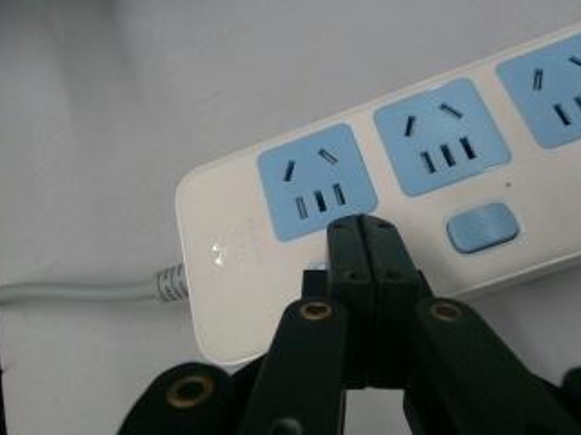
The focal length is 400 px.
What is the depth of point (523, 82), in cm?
12.4
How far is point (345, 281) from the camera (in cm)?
7.4
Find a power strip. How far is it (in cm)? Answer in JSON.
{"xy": [442, 173], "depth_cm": 12.1}
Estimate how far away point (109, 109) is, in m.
0.207
